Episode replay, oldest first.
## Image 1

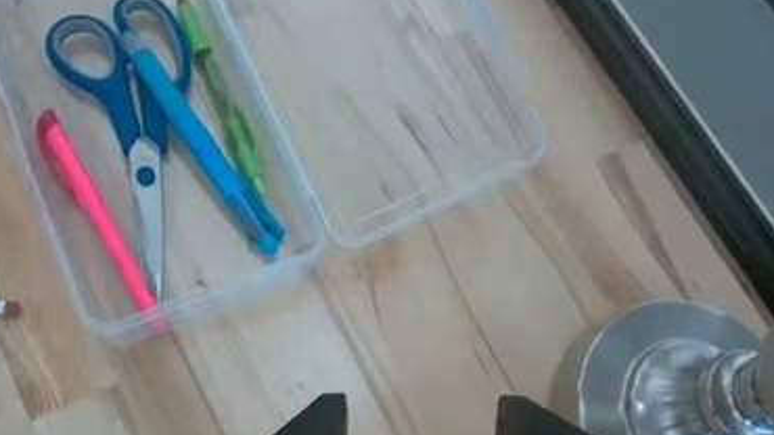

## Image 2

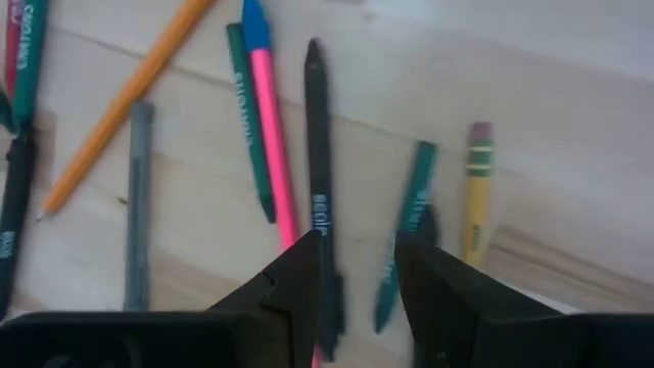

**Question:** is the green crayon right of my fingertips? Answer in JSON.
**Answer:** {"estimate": false}

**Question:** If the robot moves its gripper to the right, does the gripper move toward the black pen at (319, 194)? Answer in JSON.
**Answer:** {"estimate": false}

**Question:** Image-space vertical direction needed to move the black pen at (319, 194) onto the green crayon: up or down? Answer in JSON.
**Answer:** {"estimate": "up"}

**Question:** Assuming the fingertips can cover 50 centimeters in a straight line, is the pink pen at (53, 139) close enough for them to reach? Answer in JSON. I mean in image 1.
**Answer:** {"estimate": true}

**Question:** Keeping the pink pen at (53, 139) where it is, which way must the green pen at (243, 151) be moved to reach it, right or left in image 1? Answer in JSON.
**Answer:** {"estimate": "left"}

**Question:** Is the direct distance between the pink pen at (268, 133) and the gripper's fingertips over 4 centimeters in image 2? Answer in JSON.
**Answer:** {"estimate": true}

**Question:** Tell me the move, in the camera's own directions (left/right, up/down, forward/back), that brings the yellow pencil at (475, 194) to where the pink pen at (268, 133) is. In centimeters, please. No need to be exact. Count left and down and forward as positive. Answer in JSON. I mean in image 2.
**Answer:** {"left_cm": 9, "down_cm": -3, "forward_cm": 1}

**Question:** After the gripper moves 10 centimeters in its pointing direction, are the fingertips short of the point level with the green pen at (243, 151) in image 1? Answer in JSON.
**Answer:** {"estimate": true}

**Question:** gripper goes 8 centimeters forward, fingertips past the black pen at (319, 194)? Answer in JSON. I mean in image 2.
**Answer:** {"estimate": true}

